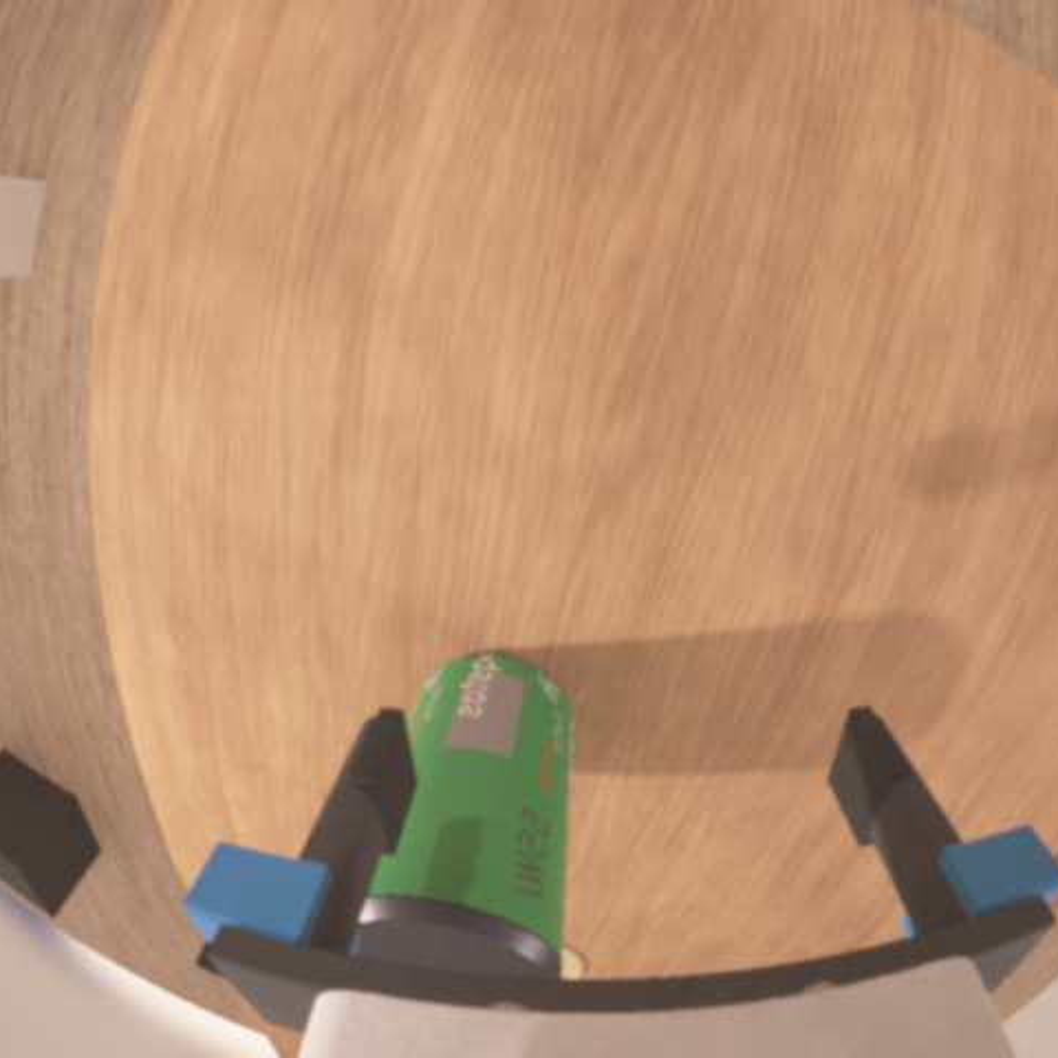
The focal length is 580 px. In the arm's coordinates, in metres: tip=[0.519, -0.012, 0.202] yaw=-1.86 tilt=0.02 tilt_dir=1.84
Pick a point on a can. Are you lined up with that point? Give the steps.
Can: pixel (481, 827)
Going straight down, the gripper lands at: (613, 543)
Gap right in the picture ≈ -0.037 m
Gap up in the picture ≈ -0.048 m
Picture right, in the arm's axes = (cos(yaw), sin(yaw)) = (cos(-1.86), sin(-1.86)) = (-0.285, -0.958)
Picture up, in the arm's axes = (-sin(yaw), cos(yaw)) = (0.958, -0.285)
Move = gap right · picture right + gap up · picture up = -0.037 · (-0.285, -0.958) + (-0.048) · (0.958, -0.285) = (-0.035, 0.049) m
Goal = tip + move = (0.519, -0.012) + (-0.035, 0.049) = (0.484, 0.037) m
Distance to move = √((-0.035)² + 0.049²) = 0.060 m
Lined up (within 0.02 m)? 0.060 ≥ 0.02, so no
